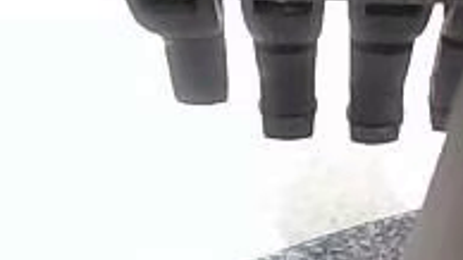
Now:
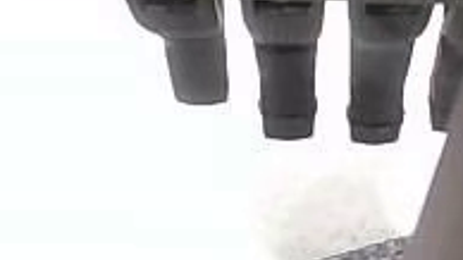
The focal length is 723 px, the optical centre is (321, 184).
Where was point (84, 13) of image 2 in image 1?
[53, 0]
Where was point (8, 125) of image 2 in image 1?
out of view
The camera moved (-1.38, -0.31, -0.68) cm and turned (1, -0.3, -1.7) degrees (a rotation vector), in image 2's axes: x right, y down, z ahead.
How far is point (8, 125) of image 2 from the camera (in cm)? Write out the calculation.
Same point in image 1: out of view, so can't triangulate
Estimated depth: about 54.0 cm
